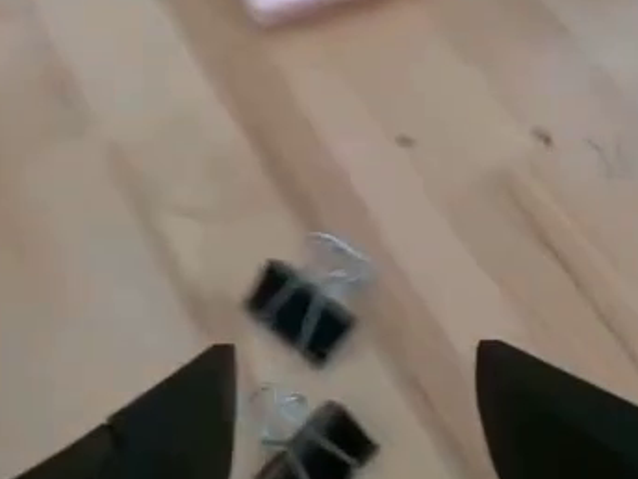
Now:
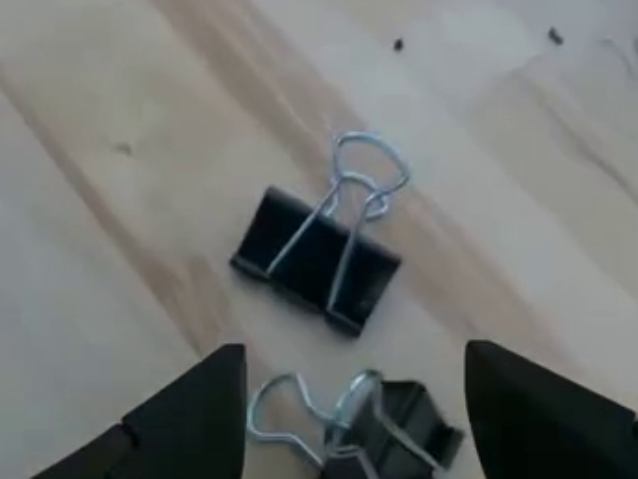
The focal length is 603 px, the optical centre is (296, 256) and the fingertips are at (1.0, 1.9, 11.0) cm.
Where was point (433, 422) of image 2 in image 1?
[355, 435]
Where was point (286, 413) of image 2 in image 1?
[263, 413]
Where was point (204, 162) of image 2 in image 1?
[240, 229]
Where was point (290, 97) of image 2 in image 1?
[311, 181]
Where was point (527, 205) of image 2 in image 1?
[479, 281]
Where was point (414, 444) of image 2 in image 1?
[337, 448]
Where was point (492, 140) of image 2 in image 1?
[464, 225]
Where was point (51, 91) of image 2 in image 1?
[147, 168]
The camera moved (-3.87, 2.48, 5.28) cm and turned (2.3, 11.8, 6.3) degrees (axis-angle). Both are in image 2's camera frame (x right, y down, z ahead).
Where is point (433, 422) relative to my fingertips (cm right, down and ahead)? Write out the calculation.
In image 1: (355, 435)
Lens distortion: small
Without the rotation = (355, 435) rotated by (-2.3, -11.8, -6.3) degrees = (251, 460)
Disparity in x = 251 - 433 = -182 px
Pixels from centre = 251 - 296 = -45 px
Depth = (focal length × move right - pixels from centre × move ahead) / disparity = (603 × (-3.87) - (-45) × 5.28) / (-182) = (-2333.61 - (-237.6)) / (-182) = -2096.01 / (-182) = 11.5 cm
Right of the camera = (x - centre x) × depth / focal length = (433 - 296) × 11.5 / 603 = 2.6 cm
Down from the camera = (y - centre y) × depth / focal length = (422 - 256) × 11.5 / 603 = 3.2 cm
Offset = (right, down, depth) - fingertips = (2.6, 3.2, 11.5) - (1.0, 1.9, 11.0) = (1.6, 1.3, 0.5) cm
Between the fingers? maybe
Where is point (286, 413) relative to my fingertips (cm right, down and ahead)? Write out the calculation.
In image 1: (263, 413)
Lens distortion: small
Without the rotation = (263, 413) rotated by (-2.3, -11.8, -6.3) degrees = (154, 454)
Disparity in x = 154 - 286 = -132 px
Pixels from centre = 154 - 296 = -142 px
Depth = (focal length × move right - pixels from centre × move ahead) / disparity = (603 × (-3.87) - (-142) × 5.28) / (-132) = (-2333.61 - (-749.76)) / (-132) = -1583.85 / (-132) = 12.0 cm
Right of the camera = (x - centre x) × depth / focal length = (286 - 296) × 12.0 / 603 = -0.2 cm
Down from the camera = (y - centre y) × depth / focal length = (413 - 256) × 12.0 / 603 = 3.1 cm
Offset = (right, down, depth) - fingertips = (-0.2, 3.1, 12.0) - (1.0, 1.9, 11.0) = (-1.2, 1.2, 1.0) cm
Between the fingers? maybe
